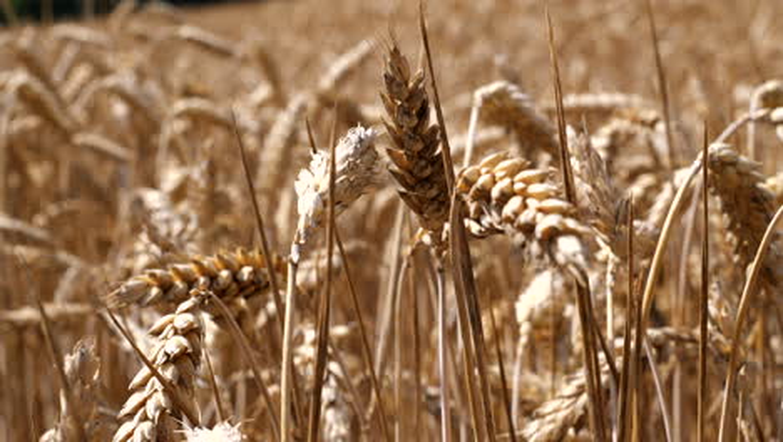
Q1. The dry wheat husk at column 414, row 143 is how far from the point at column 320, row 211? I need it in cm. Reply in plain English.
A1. The real-world distance between the point at column 320, row 211 and the dry wheat husk at column 414, row 143 is approximately 4.9 centimeters.

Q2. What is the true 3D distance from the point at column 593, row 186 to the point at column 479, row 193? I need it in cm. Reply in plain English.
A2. distance from the point at column 593, row 186 to the point at column 479, row 193 is roughly 8.4 centimeters

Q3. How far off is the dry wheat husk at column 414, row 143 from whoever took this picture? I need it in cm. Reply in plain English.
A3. The depth of the dry wheat husk at column 414, row 143 is 51.9 centimeters.

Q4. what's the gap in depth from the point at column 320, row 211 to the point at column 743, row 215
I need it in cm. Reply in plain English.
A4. From the viewpoint, the point at column 743, row 215 is farther than the point at column 320, row 211 by approximately 13.2 centimeters.

